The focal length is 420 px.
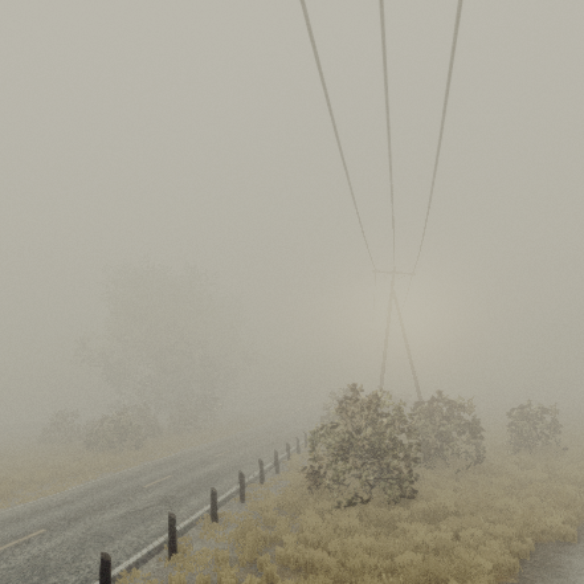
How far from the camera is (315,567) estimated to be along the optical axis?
8869 millimetres

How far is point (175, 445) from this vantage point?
3056 centimetres

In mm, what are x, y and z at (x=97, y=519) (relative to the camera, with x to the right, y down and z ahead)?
(-5849, 6860, 11902)

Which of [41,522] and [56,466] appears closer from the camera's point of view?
[41,522]

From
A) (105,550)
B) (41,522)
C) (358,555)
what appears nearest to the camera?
(358,555)

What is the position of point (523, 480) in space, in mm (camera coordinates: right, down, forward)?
(8091, 6724, 15196)

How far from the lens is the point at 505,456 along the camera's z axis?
1911 centimetres

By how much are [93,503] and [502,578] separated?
485 inches

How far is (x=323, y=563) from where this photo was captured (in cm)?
851

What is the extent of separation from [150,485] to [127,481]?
178 cm

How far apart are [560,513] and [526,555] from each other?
10.1 ft

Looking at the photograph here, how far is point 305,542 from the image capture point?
405 inches

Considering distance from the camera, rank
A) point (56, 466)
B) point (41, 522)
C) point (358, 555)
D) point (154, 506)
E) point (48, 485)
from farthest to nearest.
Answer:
point (56, 466), point (48, 485), point (154, 506), point (41, 522), point (358, 555)

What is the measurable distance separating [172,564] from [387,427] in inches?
294

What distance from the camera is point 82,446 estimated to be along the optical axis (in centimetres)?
3010

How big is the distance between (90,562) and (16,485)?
39.3 feet

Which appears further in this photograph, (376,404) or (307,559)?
(376,404)

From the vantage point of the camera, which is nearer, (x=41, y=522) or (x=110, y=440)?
(x=41, y=522)

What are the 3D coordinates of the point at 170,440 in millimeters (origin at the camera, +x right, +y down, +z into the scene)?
(-9168, 11188, 30361)

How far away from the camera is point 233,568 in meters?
8.25

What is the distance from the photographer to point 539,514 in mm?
11494
